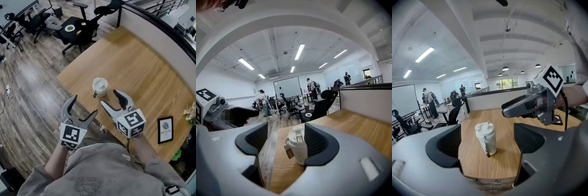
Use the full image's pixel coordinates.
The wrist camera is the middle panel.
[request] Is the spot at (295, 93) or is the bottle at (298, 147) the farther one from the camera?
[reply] the spot at (295, 93)
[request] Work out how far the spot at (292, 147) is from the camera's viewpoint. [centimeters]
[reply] 15.9cm
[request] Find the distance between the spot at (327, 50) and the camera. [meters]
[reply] 3.543m
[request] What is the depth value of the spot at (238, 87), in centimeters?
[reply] 282.8cm
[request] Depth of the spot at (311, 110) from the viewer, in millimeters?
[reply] 1562mm
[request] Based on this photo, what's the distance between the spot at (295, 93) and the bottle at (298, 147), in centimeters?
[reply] 257.2cm
